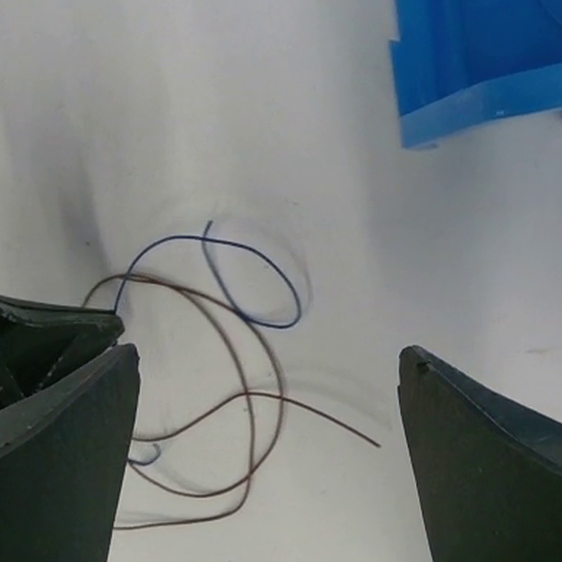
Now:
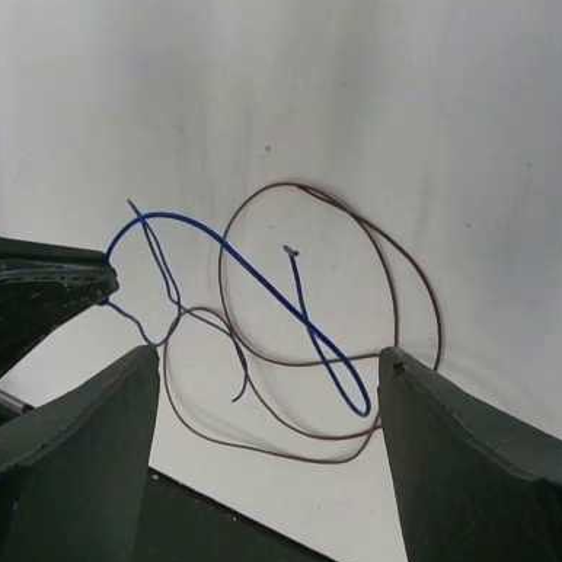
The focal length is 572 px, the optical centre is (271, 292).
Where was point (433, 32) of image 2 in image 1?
[186, 115]
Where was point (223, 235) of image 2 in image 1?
hidden
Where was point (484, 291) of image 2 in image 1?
[296, 320]
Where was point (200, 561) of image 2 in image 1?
out of view
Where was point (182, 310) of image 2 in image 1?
hidden
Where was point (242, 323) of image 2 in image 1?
hidden
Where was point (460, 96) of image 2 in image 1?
[224, 162]
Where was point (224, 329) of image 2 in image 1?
hidden
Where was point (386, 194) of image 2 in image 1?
[193, 259]
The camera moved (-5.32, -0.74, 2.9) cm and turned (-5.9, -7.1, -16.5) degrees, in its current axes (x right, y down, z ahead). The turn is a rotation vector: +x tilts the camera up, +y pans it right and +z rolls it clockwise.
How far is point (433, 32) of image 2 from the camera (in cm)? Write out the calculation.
Match in image 1: (186, 115)
Lens distortion: small
Without the rotation = (186, 115) rotated by (5.9, 7.1, 16.5) degrees = (319, 42)
Parallax in x = 319 − 433 = -114 px
Pixels from centre = 319 − 271 = 48 px
Depth = (focal length × move right − pixels from centre × move ahead) ÷ parallax = (572 × (-5.32) − 48 × 2.9) ÷ (-114) = (-3043.04 − 139.2) ÷ (-114) = -3182.24 ÷ (-114) = 27.9 cm
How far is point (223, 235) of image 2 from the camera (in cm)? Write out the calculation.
Match in image 1: hidden, so can't triangulate
Depth ≈ 36.6 cm
